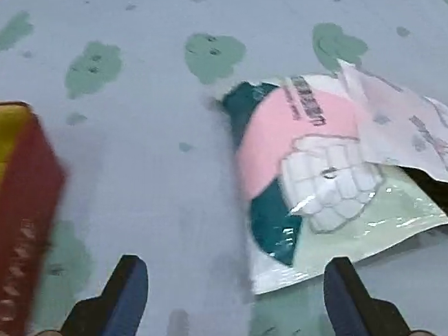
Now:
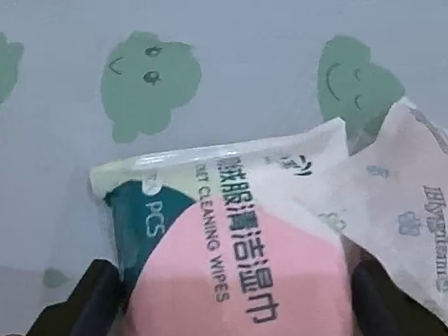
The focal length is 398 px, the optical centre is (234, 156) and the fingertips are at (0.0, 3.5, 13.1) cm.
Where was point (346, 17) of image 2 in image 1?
[324, 12]
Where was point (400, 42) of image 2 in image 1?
[360, 22]
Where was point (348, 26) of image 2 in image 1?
[326, 17]
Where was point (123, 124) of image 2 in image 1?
[205, 76]
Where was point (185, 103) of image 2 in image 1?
[239, 61]
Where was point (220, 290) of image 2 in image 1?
[295, 116]
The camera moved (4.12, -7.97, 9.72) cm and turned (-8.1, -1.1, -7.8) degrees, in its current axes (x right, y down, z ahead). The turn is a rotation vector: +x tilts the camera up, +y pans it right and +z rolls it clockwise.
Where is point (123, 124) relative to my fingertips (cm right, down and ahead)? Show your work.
Match in image 1: (205, 76)
Lens distortion: small
Corrected for the turn = (205, 76) rotated by (8.1, 1.1, 7.8) degrees = (227, 13)
Disparity in y = 13 - 124 = -111 px
Pixels from centre = 13 - 156 = -143 px
Depth = (focal length × move down - pixels from centre × move ahead) / disparity = (398 × (-7.97) - (-143) × 9.72) / (-111) = (-3172.06 - (-1389.96)) / (-111) = -1782.1 / (-111) = 16.1 cm
Right of the camera = (x - centre x) × depth / focal length = (123 - 234) × 16.1 / 398 = -4.5 cm
Down from the camera = (y - centre y) × depth / focal length = (124 - 156) × 16.1 / 398 = -1.3 cm
Offset = (right, down, depth) - fingertips = (-4.5, -1.3, 16.1) - (0.0, 3.5, 13.1) = (-4.5, -4.8, 3.0) cm
Is that point where the fingertips would close? no
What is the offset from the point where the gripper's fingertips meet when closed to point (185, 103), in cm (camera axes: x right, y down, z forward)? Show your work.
Match in image 1: (239, 61)
Lens distortion: small
Corrected for the turn = (239, 61) rotated by (8.1, 1.1, 7.8) degrees = (264, 1)
Disparity in y = 1 - 103 = -102 px
Pixels from centre = 1 - 156 = -155 px
Depth = (focal length × move down - pixels from centre × move ahead) / disparity = (398 × (-7.97) - (-155) × 9.72) / (-102) = (-3172.06 - (-1506.6)) / (-102) = -1665.46 / (-102) = 16.3 cm
Right of the camera = (x - centre x) × depth / focal length = (185 - 234) × 16.3 / 398 = -2.0 cm
Down from the camera = (y - centre y) × depth / focal length = (103 - 156) × 16.3 / 398 = -2.2 cm
Offset = (right, down, depth) - fingertips = (-2.0, -2.2, 16.3) - (0.0, 3.5, 13.1) = (-2.0, -5.7, 3.2) cm
Is that point where the fingertips would close? no
